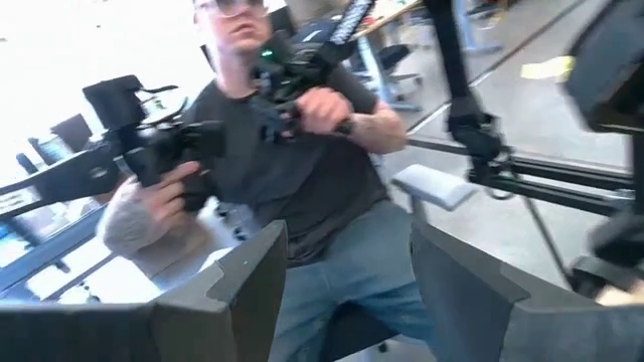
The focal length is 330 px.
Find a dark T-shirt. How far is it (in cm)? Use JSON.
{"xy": [305, 181], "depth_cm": 78.7}
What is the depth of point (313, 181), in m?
0.79
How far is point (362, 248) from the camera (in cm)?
72.5
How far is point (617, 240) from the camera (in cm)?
40.7
